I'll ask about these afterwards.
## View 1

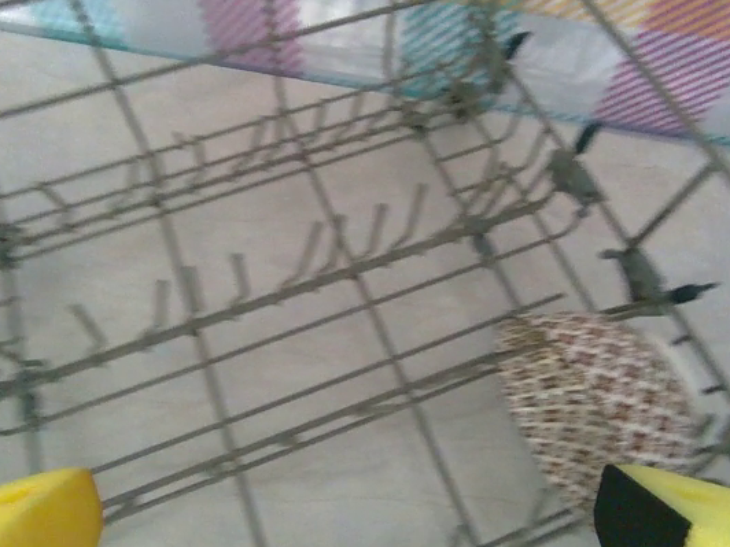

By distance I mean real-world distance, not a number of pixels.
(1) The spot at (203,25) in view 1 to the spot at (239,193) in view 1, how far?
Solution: 171 mm.
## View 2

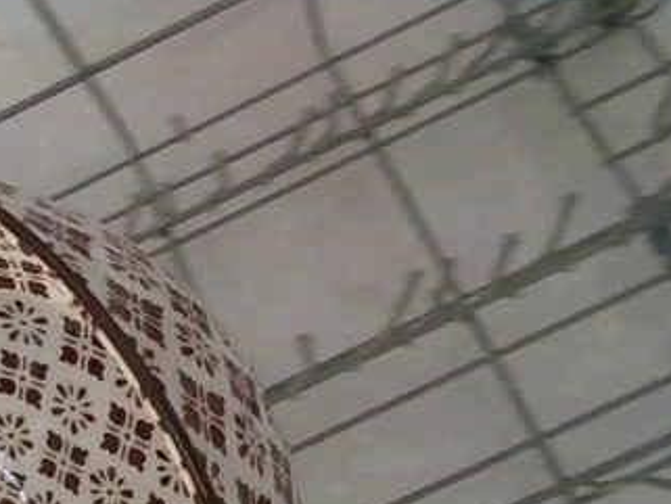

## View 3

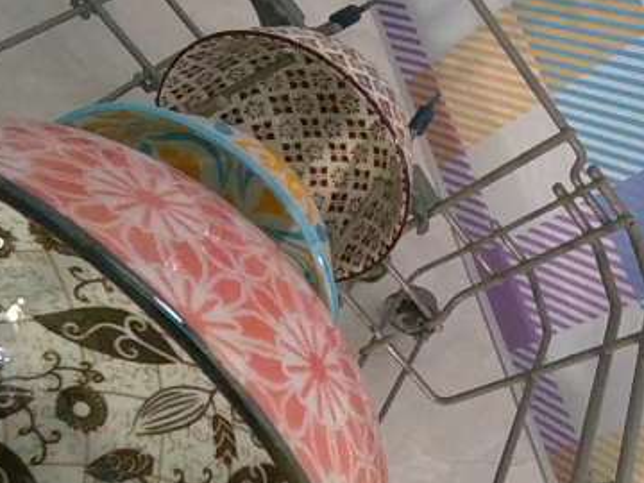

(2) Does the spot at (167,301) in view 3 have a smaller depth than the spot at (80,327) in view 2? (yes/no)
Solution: Yes.
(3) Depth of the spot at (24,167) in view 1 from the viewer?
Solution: 433 mm.
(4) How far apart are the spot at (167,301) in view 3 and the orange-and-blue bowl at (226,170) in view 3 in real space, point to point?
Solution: 150 mm.
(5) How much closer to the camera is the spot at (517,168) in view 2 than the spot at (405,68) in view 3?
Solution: 231 mm.
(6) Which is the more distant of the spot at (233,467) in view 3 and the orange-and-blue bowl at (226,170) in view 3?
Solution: The orange-and-blue bowl at (226,170) in view 3.
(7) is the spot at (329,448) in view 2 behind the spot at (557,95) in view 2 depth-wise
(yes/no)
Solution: No.
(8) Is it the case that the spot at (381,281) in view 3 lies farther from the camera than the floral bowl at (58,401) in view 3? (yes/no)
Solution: Yes.
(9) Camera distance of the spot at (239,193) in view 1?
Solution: 428 mm.
